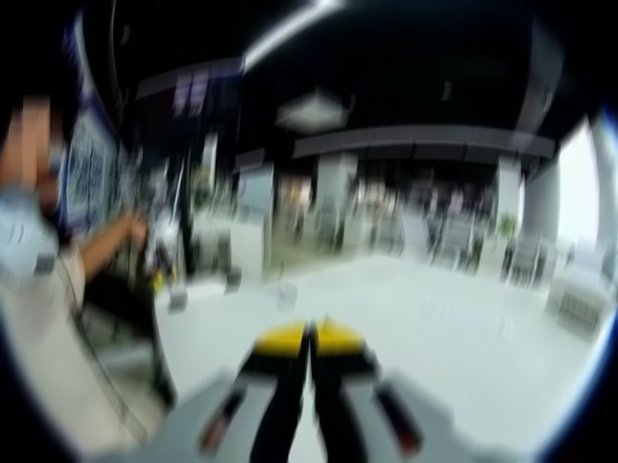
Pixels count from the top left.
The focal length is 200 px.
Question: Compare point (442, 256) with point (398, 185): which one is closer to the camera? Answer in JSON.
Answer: {"result": "point (442, 256)"}

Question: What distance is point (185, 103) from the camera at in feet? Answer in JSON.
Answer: {"result_ft": 2}

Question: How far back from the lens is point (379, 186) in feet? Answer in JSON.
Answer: {"result_ft": 16}

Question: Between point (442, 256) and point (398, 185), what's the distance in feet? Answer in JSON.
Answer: {"result_ft": 9}

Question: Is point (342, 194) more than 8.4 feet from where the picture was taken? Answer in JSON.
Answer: {"result": true}

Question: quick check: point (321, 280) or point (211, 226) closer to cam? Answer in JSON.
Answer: {"result": "point (321, 280)"}

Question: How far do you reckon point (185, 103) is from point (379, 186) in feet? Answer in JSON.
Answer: {"result_ft": 17}

